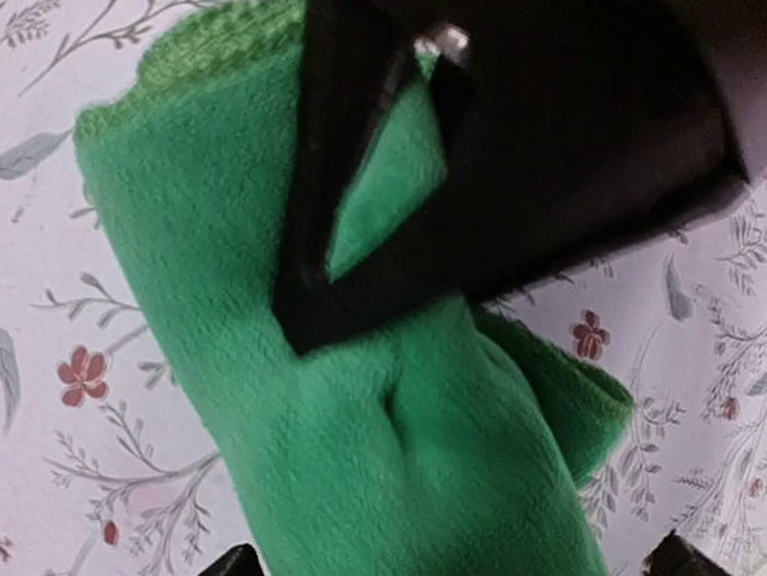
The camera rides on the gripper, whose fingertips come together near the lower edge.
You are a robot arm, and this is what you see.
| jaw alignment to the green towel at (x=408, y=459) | left 0.3 in, up 1.3 in |
